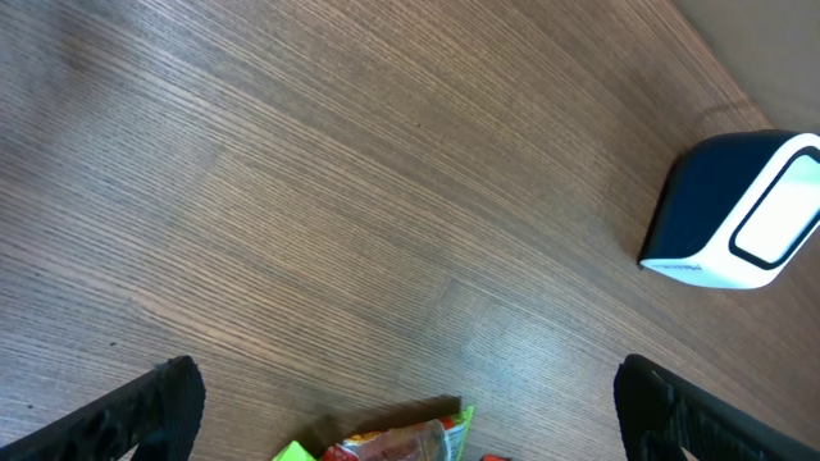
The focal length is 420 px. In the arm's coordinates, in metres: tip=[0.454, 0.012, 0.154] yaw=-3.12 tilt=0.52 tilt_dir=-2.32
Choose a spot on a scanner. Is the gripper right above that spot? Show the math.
Scanner: at (742, 210)
Spot straight below the gripper: (306, 263)
Offset right in the picture ≈ 0.277 m
Offset up in the picture ≈ 0.033 m
Picture right, in the arm's axes = (cos(yaw), sin(yaw)) = (cos(-3.12), sin(-3.12)) = (-1.000, -0.022)
Picture up, in the arm's axes = (-sin(yaw), cos(yaw)) = (0.022, -1.000)
Move = offset right * picture right + offset up * picture up = 0.277 * (-1.000, -0.022) + 0.033 * (0.022, -1.000) = (-0.276, -0.039) m
New position = tip + move = (0.454, 0.012) + (-0.276, -0.039) = (0.178, -0.027) m
Distance to move = sqrt((-0.276)^2 + (-0.039)^2) = 0.279 m
Lined up (within 0.02 m)? 0.279 >= 0.02, so no
